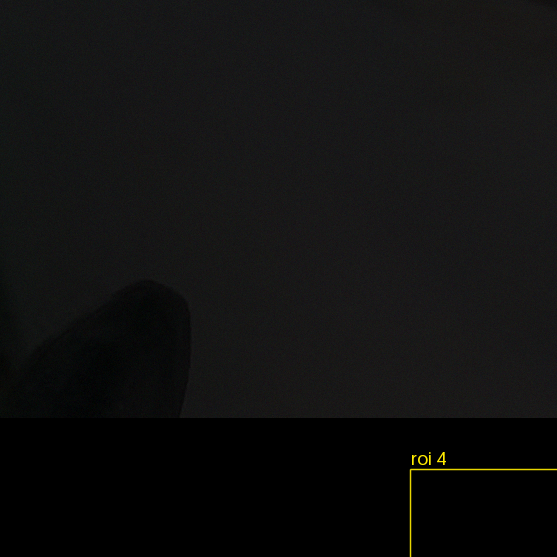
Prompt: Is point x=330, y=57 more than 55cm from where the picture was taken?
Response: No

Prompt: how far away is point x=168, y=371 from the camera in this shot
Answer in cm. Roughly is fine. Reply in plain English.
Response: It's about 9cm away.

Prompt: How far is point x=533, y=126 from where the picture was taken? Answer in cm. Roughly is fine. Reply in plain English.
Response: It's 21cm away.

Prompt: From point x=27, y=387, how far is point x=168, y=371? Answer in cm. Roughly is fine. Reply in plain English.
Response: Approximately 2cm.

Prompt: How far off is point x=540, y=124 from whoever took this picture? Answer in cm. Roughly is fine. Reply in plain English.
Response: Approximately 21cm.

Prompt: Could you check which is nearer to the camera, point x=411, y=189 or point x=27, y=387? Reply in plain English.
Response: Point x=27, y=387 sits closer.

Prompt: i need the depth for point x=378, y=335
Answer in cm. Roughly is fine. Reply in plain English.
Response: About 30cm from the camera.

